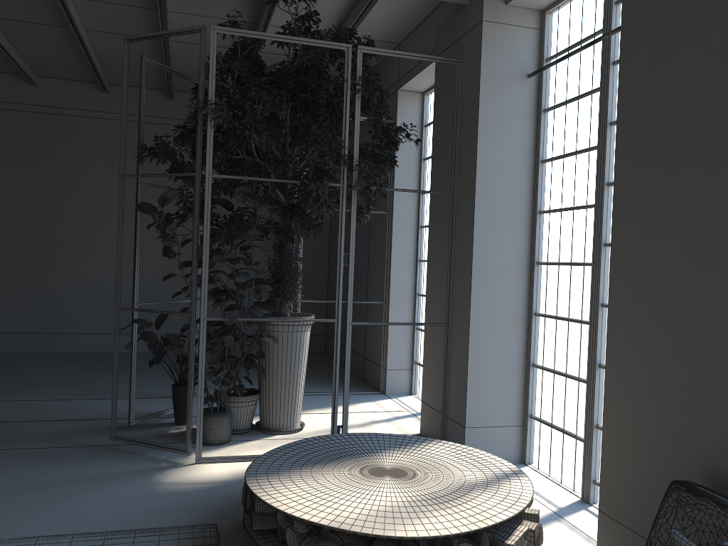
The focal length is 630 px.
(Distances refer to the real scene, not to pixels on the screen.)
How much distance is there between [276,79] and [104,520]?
3.66 m

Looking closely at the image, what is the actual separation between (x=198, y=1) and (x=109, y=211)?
4599 mm

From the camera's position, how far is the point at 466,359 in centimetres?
516

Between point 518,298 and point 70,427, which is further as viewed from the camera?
point 70,427

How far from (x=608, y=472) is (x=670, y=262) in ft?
3.93

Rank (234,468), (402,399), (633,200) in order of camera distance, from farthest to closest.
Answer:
(402,399)
(234,468)
(633,200)

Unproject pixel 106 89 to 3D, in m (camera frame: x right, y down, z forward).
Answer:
(-4.03, -2.86, 9.86)

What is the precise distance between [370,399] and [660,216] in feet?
16.3

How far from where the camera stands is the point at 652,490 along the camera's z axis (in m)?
3.08

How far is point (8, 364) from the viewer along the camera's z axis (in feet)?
29.0

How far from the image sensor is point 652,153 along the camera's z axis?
3164 millimetres

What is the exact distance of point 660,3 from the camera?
10.3 ft

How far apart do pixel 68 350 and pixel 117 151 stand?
327 centimetres

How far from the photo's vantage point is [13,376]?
8.02 m

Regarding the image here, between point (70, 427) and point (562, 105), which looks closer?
point (562, 105)

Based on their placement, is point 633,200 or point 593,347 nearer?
point 633,200

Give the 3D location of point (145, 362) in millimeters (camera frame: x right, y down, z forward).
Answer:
(-3265, 1343, 9415)

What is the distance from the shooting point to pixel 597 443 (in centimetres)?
439

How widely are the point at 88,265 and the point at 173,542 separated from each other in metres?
7.53

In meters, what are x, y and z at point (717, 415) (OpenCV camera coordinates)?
(1.53, 0.62, 2.72)

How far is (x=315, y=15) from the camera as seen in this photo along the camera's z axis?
6.14m

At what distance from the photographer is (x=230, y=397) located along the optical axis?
5.72 m

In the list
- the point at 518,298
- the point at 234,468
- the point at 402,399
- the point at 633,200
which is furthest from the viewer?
the point at 402,399
